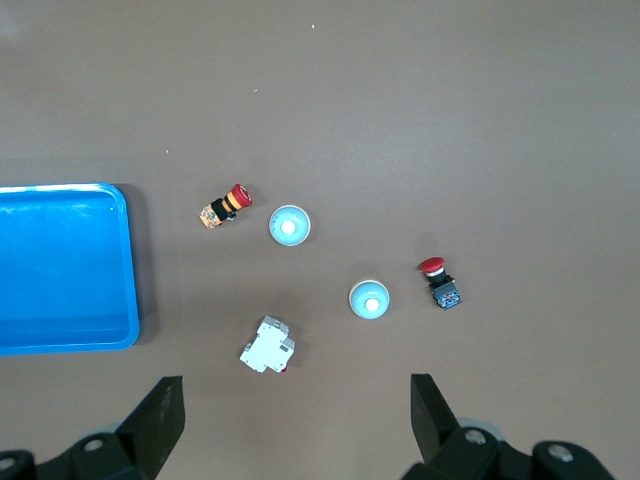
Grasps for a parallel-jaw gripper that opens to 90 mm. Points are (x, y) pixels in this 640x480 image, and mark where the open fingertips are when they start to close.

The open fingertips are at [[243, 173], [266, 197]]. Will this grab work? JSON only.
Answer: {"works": false, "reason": "misses"}

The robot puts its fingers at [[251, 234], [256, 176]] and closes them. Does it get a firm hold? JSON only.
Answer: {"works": false, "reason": "slips"}

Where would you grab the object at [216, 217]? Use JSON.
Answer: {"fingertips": [[217, 192], [239, 222]]}

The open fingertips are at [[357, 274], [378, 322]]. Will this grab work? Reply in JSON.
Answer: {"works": true}

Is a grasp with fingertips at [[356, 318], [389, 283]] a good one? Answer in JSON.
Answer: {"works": true}

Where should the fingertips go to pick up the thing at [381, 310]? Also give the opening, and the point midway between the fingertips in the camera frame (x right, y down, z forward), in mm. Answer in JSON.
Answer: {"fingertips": [[346, 307], [392, 288]], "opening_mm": 80, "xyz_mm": [75, 90, 619]}

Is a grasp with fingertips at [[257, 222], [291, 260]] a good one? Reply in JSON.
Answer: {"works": false, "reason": "slips"}

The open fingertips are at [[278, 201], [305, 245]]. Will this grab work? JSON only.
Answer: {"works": true}

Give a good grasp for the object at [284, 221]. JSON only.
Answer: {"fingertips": [[272, 206], [309, 242]]}

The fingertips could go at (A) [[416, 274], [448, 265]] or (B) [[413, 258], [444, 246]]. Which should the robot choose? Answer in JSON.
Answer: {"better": "A", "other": "slips"}

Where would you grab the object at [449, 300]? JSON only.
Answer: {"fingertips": [[422, 289], [454, 274]]}

